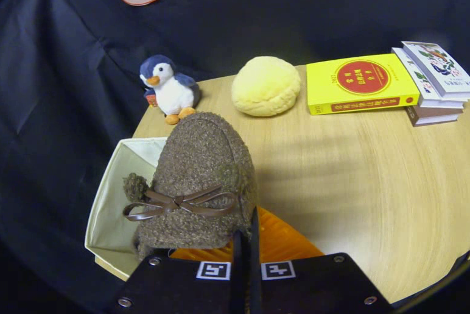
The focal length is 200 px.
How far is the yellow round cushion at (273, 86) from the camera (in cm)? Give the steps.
True size ≈ 15.2 cm
Endpoints: (231, 86), (300, 86)
Apparent size = 300 - 231 = 69 px
Depth = focal length * true size / apparent size = 200 * 15.2 / 69 = 44.1 cm
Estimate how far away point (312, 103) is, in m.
0.414
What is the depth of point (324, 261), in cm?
6.3
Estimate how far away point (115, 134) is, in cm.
82.4
